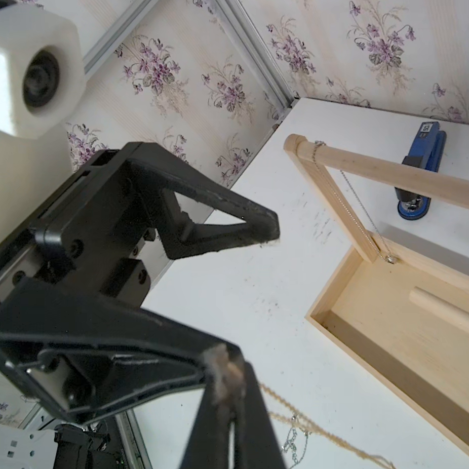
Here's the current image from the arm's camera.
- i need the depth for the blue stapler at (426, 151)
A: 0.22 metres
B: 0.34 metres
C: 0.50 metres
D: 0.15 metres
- C
